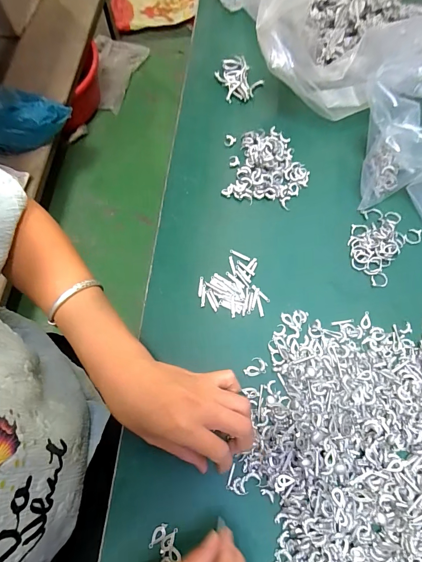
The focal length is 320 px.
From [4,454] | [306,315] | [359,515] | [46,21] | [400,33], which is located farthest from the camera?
[46,21]

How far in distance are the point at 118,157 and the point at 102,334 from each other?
1.21 meters

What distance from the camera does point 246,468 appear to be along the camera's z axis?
0.847 ft

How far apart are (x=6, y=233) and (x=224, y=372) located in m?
0.21

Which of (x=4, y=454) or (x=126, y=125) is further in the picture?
(x=126, y=125)

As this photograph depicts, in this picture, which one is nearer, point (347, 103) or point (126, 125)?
point (347, 103)

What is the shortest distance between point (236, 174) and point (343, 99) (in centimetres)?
15.0

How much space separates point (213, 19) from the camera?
1.667 ft

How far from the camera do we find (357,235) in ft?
1.21

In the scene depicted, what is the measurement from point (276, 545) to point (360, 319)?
0.744ft

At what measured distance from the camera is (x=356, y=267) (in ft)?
1.16

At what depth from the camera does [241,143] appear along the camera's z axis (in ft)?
1.40

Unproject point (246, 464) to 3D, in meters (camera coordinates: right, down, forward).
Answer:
(0.033, 0.167, 0.260)

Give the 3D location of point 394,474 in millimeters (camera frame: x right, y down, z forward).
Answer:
(161, 171, 252)

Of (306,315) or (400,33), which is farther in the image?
(400,33)

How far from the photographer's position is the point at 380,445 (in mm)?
266

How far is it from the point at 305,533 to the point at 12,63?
5.444 feet

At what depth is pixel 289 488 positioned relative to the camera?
249mm

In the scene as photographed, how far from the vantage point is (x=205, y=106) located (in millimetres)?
458

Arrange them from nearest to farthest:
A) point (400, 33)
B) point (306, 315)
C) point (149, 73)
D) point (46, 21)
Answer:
point (306, 315), point (400, 33), point (46, 21), point (149, 73)

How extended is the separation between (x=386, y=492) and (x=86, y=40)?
5.320 feet

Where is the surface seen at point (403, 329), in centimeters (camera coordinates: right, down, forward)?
(19.5, 5.3, 32.2)

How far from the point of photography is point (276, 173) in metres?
0.40
